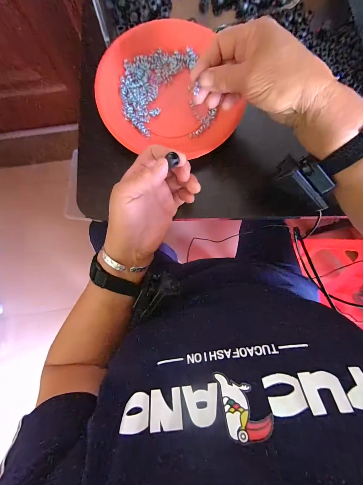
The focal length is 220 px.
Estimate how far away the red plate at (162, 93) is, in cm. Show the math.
Endpoints: (95, 102), (245, 103)
Actual span ≈ 20.8 cm
Apparent span = √((245 − 95)² + (103 − 102)²) = 150 px
Depth = focal length × actual span ÷ apparent span = 220 × 20.8 ÷ 150 = 30.5 cm
